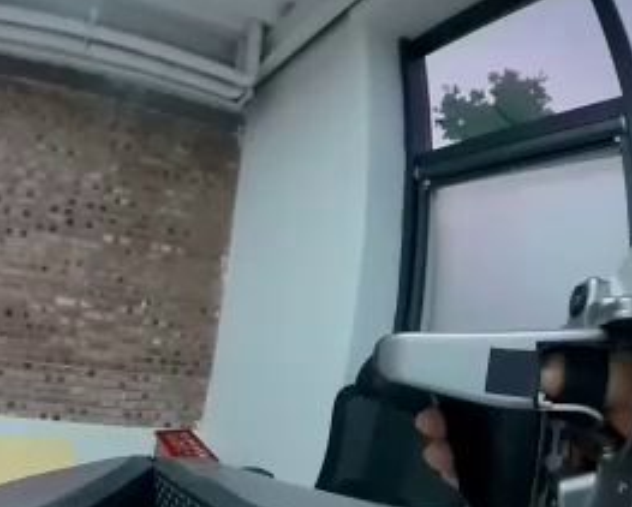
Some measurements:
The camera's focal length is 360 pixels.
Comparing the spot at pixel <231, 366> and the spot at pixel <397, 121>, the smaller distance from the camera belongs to the spot at pixel <397, 121>.
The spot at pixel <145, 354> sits 1.94 metres from the camera.
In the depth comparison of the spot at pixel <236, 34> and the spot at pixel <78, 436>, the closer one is the spot at pixel <78, 436>.
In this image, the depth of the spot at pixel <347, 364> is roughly 1.45 metres.
